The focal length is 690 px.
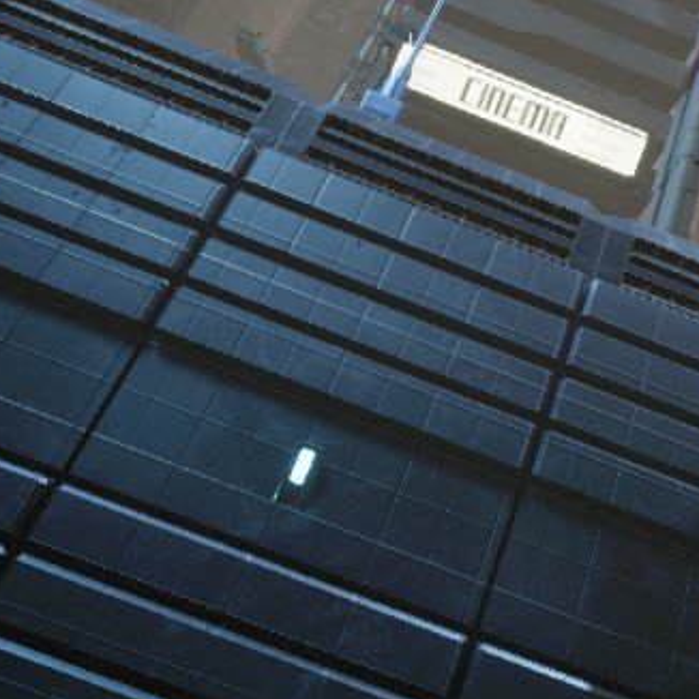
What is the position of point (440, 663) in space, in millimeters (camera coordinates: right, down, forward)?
(1255, 4149, 9053)

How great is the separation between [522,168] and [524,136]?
1635 millimetres

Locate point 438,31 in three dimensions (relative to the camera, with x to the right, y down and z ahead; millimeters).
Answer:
(3762, -13026, 27679)

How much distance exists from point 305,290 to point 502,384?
339 centimetres

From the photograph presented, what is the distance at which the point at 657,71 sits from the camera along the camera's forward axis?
2710 centimetres

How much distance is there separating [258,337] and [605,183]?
19411mm

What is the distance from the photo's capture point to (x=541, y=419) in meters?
10.6

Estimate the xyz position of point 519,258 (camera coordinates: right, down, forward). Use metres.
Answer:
(2.88, -1.53, 11.11)

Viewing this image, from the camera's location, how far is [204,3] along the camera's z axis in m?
76.1

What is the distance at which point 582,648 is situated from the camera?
30.3 feet

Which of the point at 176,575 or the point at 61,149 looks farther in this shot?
the point at 61,149

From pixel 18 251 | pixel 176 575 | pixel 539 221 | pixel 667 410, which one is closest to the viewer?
pixel 176 575

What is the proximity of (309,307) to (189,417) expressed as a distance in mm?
2336

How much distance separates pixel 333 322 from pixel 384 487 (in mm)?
2621

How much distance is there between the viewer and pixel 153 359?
1081 cm

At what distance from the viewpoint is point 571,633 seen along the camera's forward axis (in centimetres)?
930

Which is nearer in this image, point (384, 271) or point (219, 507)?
point (219, 507)

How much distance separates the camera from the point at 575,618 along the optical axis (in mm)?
9372

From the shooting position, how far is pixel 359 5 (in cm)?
6394

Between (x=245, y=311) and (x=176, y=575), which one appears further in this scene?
(x=245, y=311)

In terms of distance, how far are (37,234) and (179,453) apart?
3.98 m

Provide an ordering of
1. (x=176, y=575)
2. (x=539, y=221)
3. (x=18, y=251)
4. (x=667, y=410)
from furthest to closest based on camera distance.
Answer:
(x=539, y=221), (x=18, y=251), (x=667, y=410), (x=176, y=575)

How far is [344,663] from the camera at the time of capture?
9.16m
